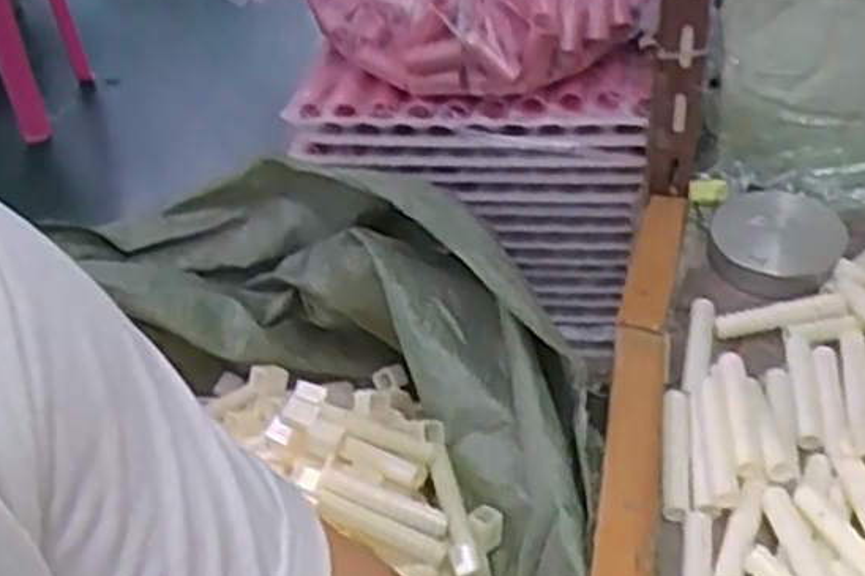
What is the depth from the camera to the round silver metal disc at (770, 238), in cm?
68.6
